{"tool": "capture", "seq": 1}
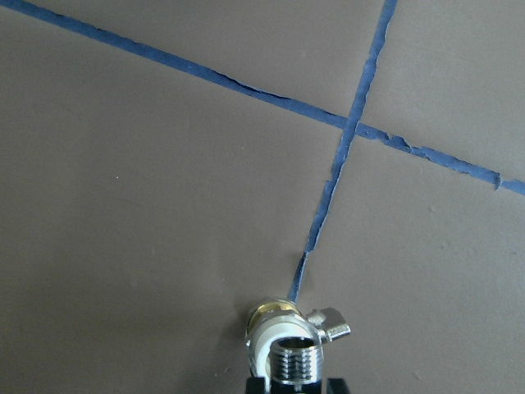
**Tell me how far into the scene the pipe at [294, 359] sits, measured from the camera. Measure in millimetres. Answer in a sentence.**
That's 160 mm.

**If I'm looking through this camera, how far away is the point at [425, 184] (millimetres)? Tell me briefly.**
Looks like 301 mm.

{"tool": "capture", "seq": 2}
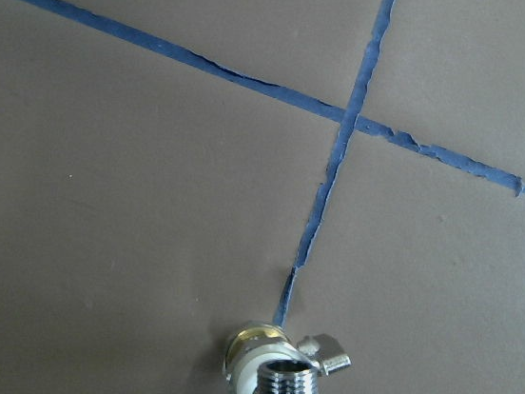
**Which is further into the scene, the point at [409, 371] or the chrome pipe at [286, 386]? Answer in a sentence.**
The point at [409, 371] is further.

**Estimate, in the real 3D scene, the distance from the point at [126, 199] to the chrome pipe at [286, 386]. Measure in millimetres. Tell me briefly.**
About 170 mm apart.

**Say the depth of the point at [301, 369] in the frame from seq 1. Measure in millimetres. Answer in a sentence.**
Its depth is about 159 mm.

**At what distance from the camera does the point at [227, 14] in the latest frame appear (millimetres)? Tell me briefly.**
About 297 mm from the camera.

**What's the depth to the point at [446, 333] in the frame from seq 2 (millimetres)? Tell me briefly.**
293 mm, roughly.

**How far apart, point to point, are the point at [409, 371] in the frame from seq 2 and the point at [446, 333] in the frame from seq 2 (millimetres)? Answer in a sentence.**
I'd say 35 mm.

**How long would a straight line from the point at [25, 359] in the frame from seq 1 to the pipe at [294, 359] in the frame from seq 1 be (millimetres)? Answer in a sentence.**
The distance is about 223 mm.

